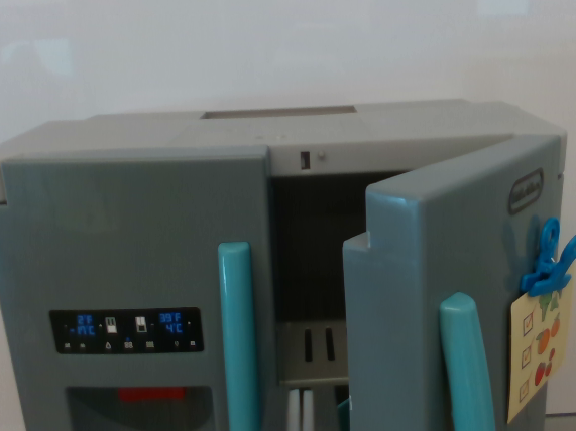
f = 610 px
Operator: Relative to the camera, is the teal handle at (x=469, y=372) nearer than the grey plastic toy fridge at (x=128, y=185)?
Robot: Yes.
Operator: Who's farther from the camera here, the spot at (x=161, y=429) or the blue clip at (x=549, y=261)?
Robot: spot at (x=161, y=429)
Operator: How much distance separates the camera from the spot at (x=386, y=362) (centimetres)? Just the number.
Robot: 26.9
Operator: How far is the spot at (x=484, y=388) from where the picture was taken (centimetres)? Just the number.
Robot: 26.5
